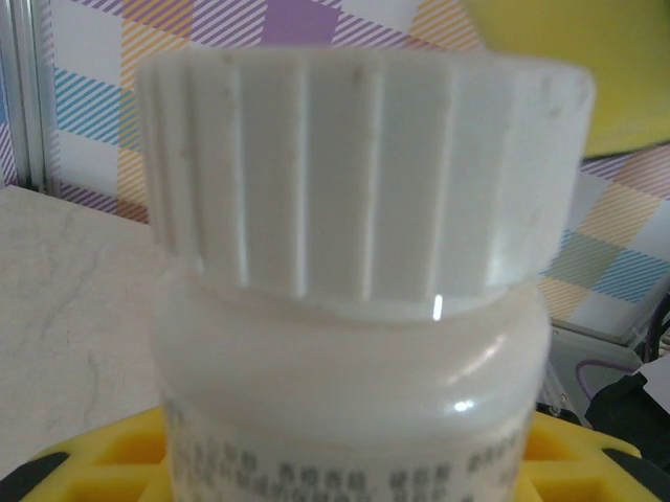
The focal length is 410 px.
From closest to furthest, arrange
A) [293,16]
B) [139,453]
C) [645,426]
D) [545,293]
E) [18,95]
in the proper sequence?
[139,453]
[645,426]
[293,16]
[18,95]
[545,293]

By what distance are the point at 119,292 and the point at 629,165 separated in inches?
27.07

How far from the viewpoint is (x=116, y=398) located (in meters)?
0.371

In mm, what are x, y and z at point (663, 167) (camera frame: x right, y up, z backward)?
(462, 117, -563)

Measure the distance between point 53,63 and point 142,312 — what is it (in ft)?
1.226

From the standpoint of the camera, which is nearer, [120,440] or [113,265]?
[120,440]

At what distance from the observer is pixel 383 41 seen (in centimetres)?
51.2

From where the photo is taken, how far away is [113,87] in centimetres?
56.4

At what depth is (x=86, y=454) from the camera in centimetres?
6.3

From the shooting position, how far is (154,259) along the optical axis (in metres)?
0.539

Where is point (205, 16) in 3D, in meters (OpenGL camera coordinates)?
(-0.155, 0.297, -0.511)

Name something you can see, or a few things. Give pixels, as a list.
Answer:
- white bottle (355, 260)

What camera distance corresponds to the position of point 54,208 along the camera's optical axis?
562mm

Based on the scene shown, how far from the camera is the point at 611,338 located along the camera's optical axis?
71.2 centimetres

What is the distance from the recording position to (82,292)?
459mm

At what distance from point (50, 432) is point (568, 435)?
1.285 feet

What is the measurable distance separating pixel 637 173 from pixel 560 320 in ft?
0.899

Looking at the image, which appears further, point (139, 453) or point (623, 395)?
point (623, 395)
